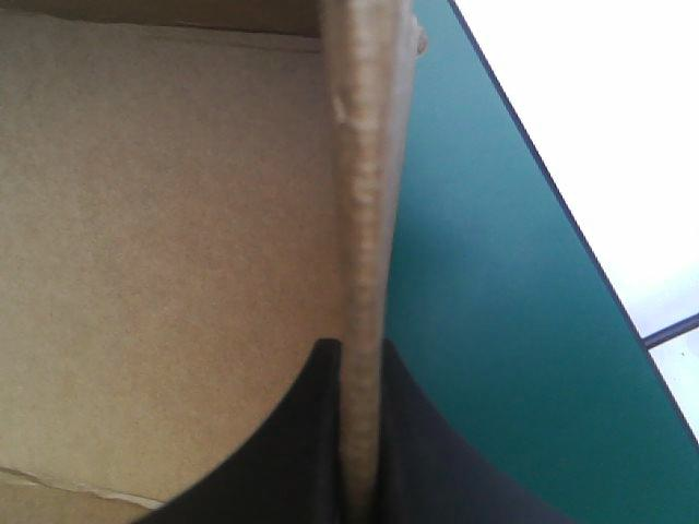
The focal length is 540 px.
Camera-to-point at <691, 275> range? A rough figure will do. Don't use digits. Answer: twenty-four centimetres
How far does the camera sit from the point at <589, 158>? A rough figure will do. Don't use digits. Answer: twenty-four centimetres
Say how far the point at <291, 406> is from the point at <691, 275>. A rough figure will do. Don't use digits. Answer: twenty-two centimetres
